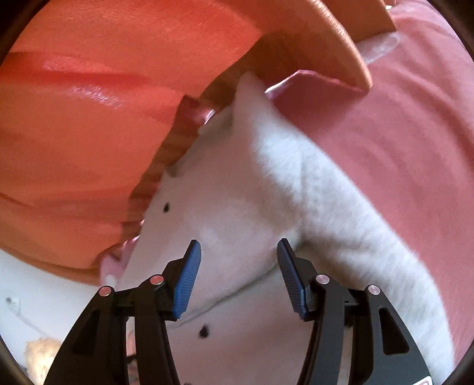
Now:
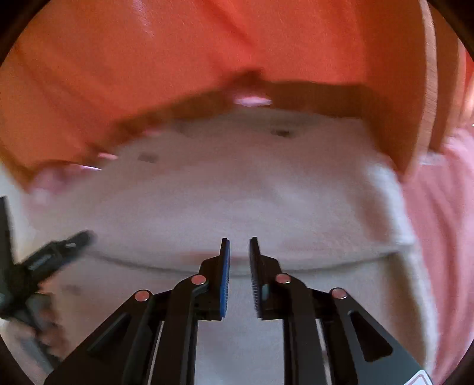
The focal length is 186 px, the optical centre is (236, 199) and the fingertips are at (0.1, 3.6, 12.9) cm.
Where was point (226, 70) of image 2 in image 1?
[168, 109]
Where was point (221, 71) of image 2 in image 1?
[166, 113]
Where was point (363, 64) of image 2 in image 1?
[244, 23]
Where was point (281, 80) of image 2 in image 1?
[201, 91]
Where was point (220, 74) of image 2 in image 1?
[168, 115]
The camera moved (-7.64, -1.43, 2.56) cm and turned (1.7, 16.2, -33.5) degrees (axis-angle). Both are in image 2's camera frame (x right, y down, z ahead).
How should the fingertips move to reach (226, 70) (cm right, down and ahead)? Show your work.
In image 1: (168, 109)
Lens distortion: significant, but it mostly cancels in the depth
Corrected for the turn = (168, 109) rotated by (-1.7, -16.2, 33.5) degrees = (175, 66)
Shift in x = 175 − 226 = -51 px
Pixels from centre = 175 − 236 = -61 px
Depth = (focal length × move right − pixels from centre × move ahead) ÷ shift = (186 × (-7.64) − (-61) × 2.56) ÷ (-51) = (-1421.04 − (-156.16)) ÷ (-51) = -1264.88 ÷ (-51) = 24.8 cm
Right of the camera ≈ -1.6 cm
Down from the camera ≈ -20.9 cm
Offset = (right, down, depth) − fingertips = (-1.6, -20.9, 24.8) − (0.1, 3.6, 12.9) = (-1.7, -24.5, 11.9) cm
If I closed now, would that point be between the fingertips? no
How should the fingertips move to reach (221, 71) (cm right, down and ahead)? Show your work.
In image 1: (166, 113)
Lens distortion: significant, but it mostly cancels in the depth
Corrected for the turn = (166, 113) rotated by (-1.7, -16.2, 33.5) degrees = (171, 68)
Shift in x = 171 − 221 = -50 px
Pixels from centre = 171 − 236 = -65 px
Depth = (focal length × move right − pixels from centre × move ahead) ÷ shift = (186 × (-7.64) − (-65) × 2.56) ÷ (-50) = (-1421.04 − (-166.4)) ÷ (-50) = -1254.64 ÷ (-50) = 25.1 cm
Right of the camera ≈ -2.5 cm
Down from the camera ≈ -20.9 cm
Offset = (right, down, depth) − fingertips = (-2.5, -20.9, 25.1) − (0.1, 3.6, 12.9) = (-2.6, -24.5, 12.2) cm
If I closed now, would that point be between the fingertips? no
